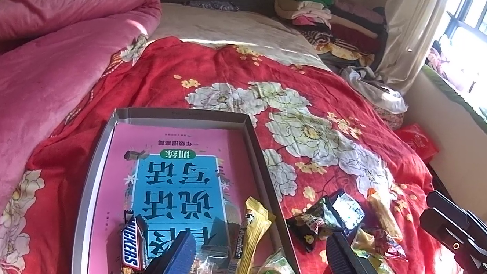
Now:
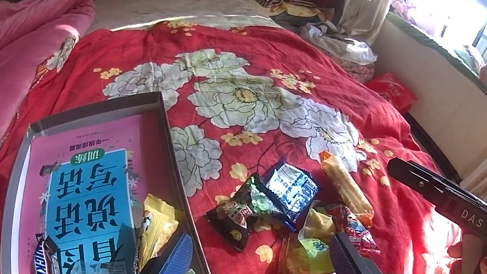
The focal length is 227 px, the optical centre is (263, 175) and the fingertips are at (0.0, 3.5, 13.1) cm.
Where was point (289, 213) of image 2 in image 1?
[345, 230]
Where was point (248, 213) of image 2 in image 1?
[321, 223]
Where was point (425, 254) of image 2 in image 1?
out of view
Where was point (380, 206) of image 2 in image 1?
[405, 236]
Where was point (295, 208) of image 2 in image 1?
[349, 226]
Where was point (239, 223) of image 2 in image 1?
[314, 230]
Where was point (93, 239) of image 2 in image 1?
[187, 225]
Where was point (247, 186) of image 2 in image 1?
[320, 204]
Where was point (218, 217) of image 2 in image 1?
[296, 224]
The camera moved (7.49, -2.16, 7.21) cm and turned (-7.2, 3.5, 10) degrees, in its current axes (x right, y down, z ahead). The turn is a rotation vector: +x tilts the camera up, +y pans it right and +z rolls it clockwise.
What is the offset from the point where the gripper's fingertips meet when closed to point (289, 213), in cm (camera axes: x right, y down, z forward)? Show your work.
In image 1: (345, 230)
Lens distortion: too large to triangulate
Estimated depth ≈ 22.9 cm
Right of the camera = (x - centre x) * depth / focal length = (289 - 263) * 22.9 / 227 = 2.6 cm
Down from the camera = (y - centre y) * depth / focal length = (213 - 175) * 22.9 / 227 = 3.8 cm
From the fingertips = (right, down, depth) - fingertips = (2.6, 3.8, 22.9) - (0.0, 3.5, 13.1) = (2.6, 0.3, 9.8) cm
Between the fingers? no
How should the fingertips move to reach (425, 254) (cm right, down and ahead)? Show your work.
In image 1: out of view, so can't triangulate
Estimated depth ≈ 24.1 cm
Right of the camera ≈ 22.6 cm
Down from the camera ≈ 10.9 cm
From the fingertips = (right, down, depth) - fingertips = (22.6, 10.9, 24.1) - (0.0, 3.5, 13.1) = (22.6, 7.4, 11.0) cm
Between the fingers? no
